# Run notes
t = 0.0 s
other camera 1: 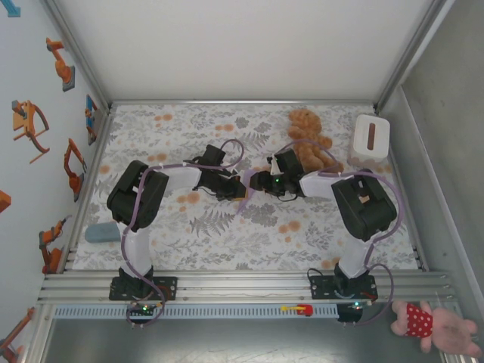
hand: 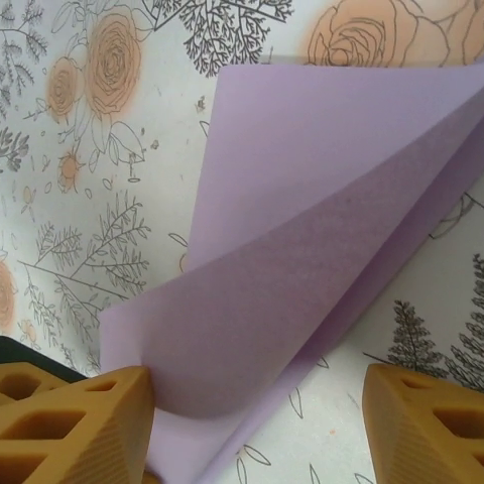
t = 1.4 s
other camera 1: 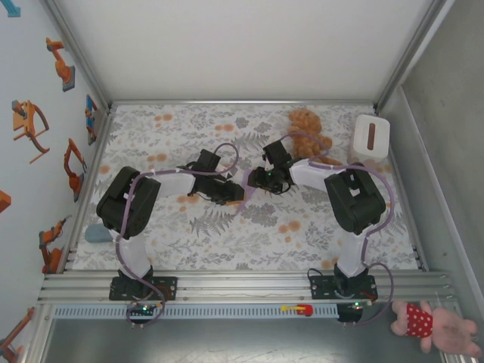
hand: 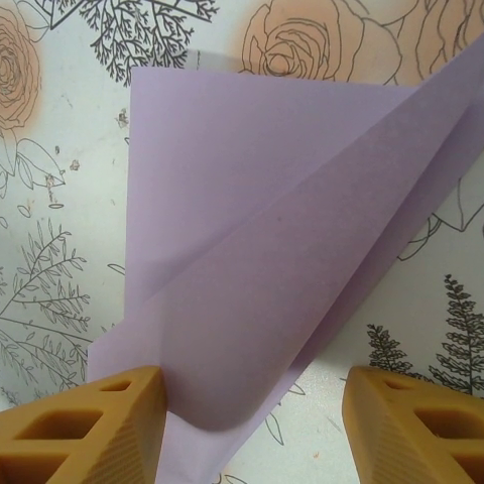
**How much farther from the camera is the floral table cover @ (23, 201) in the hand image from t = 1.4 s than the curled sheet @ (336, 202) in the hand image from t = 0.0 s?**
6.3 centimetres

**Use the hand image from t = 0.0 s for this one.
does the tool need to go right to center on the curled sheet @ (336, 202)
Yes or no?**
yes

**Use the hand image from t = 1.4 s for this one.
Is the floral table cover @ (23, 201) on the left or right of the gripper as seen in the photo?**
left

